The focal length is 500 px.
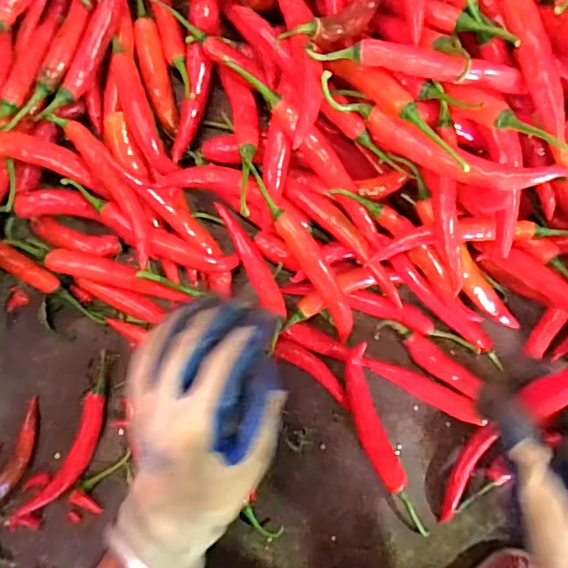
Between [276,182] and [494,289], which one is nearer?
[276,182]

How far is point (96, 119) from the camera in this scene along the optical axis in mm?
403

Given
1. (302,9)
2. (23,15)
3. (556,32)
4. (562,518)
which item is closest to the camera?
(562,518)

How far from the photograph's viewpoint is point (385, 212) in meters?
0.378

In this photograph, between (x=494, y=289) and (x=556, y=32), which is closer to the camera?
(x=556, y=32)

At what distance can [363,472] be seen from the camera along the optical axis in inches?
17.14

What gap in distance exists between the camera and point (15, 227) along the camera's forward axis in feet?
1.357

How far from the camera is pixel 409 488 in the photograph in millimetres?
434

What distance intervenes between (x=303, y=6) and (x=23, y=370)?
360 mm

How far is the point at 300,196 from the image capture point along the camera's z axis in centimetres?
38.8

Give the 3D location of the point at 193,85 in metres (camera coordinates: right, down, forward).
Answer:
(-0.071, -0.155, 0.398)

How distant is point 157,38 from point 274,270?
0.677ft

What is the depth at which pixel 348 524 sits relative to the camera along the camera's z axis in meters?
0.434

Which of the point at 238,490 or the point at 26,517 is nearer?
the point at 238,490

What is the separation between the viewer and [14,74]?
1.265 feet

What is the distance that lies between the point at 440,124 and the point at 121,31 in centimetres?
25.8

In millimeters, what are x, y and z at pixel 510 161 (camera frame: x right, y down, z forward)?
(155, -83, 342)

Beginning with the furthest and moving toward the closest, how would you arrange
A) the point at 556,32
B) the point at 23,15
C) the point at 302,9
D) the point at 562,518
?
the point at 23,15 → the point at 302,9 → the point at 556,32 → the point at 562,518

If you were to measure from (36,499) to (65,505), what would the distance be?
0.024 m

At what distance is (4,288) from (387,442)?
0.342 m

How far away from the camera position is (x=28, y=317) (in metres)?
0.424

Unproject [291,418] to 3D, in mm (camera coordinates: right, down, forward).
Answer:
(7, 115, 432)

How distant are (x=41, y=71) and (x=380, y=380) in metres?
0.362
